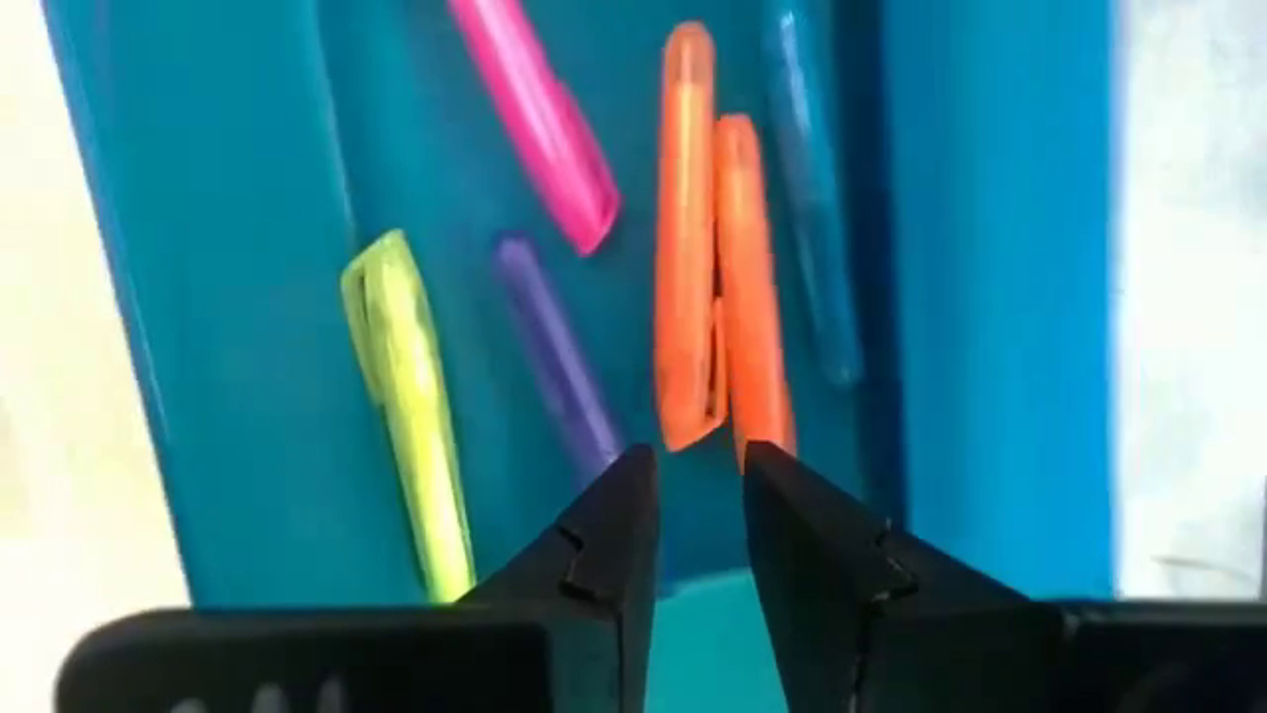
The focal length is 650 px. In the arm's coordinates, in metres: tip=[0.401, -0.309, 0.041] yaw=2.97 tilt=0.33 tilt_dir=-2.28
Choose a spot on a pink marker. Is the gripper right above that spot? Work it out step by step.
Pink marker: at (561, 155)
Where the gripper would land: (671, 435)
Error right in the image: about -0.022 m
Error up in the image: about 0.057 m
Image right, in the arm's axes = (cos(yaw), sin(yaw)) = (cos(2.97), sin(2.97)) = (-0.985, 0.171)
Image up, in the arm's axes = (-sin(yaw), cos(yaw)) = (-0.171, -0.985)
Move = error right * image right + error up * image up = -0.022 * (-0.985, 0.171) + 0.057 * (-0.171, -0.985) = (0.012, -0.060) m
New position = tip + move = (0.401, -0.309) + (0.012, -0.060) = (0.413, -0.369) m
Distance to move = sqrt(0.012^2 + (-0.060)^2) = 0.061 m
Lined up (within 0.02 m)? 0.061 >= 0.02, so no
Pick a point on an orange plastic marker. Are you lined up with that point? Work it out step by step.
Orange plastic marker: at (687, 300)
Where the gripper would land: (671, 435)
Error right in the image: about 0.003 m
Error up in the image: about 0.029 m
Image right, in the arm's axes = (cos(yaw), sin(yaw)) = (cos(2.97), sin(2.97)) = (-0.985, 0.171)
Image up, in the arm's axes = (-sin(yaw), cos(yaw)) = (-0.171, -0.985)
Move = error right * image right + error up * image up = 0.003 * (-0.985, 0.171) + 0.029 * (-0.171, -0.985) = (-0.008, -0.028) m
New position = tip + move = (0.401, -0.309) + (-0.008, -0.028) = (0.393, -0.337) m
Distance to move = sqrt((-0.008)^2 + (-0.028)^2) = 0.029 m
Lined up (within 0.02 m)? 0.029 >= 0.02, so no
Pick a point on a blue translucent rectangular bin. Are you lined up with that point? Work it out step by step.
Blue translucent rectangular bin: at (288, 127)
Where the gripper would land: (671, 435)
Error right in the image: about -0.071 m
Error up in the image: about 0.059 m
Image right, in the arm's axes = (cos(yaw), sin(yaw)) = (cos(2.97), sin(2.97)) = (-0.985, 0.171)
Image up, in the arm's axes = (-sin(yaw), cos(yaw)) = (-0.171, -0.985)
Move = error right * image right + error up * image up = -0.071 * (-0.985, 0.171) + 0.059 * (-0.171, -0.985) = (0.060, -0.070) m
New position = tip + move = (0.401, -0.309) + (0.060, -0.070) = (0.461, -0.379) m
Distance to move = sqrt(0.060^2 + (-0.070)^2) = 0.092 m
Lined up (within 0.02 m)? 0.092 >= 0.02, so no
